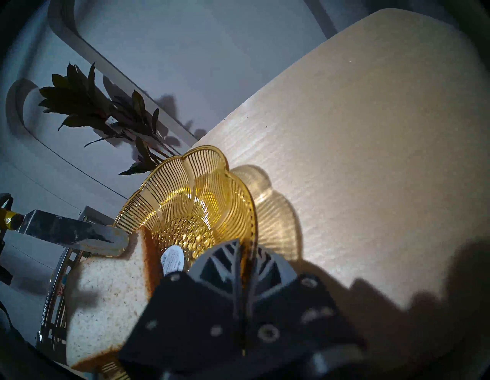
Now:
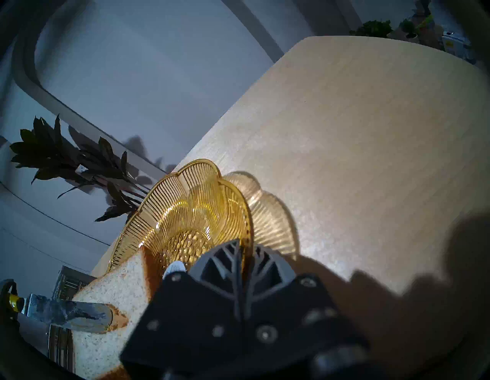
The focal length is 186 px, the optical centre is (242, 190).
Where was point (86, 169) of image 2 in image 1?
[116, 121]
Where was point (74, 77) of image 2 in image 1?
[113, 28]
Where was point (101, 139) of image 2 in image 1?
[135, 92]
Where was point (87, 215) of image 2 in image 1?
[111, 168]
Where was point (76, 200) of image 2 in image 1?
[102, 151]
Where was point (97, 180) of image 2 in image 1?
[126, 134]
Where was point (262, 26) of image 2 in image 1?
out of view
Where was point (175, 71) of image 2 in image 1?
[219, 31]
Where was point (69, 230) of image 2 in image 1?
[92, 180]
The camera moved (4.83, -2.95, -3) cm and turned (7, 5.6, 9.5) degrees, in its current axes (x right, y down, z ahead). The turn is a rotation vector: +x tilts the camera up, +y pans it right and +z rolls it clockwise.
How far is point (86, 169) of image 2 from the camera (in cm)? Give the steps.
In image 1: (116, 121)
Lens distortion: too large to triangulate
Depth by eye ≈ 121.2 cm
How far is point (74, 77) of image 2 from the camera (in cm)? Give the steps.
In image 1: (113, 28)
Lens distortion: too large to triangulate
Depth by eye ≈ 108.4 cm
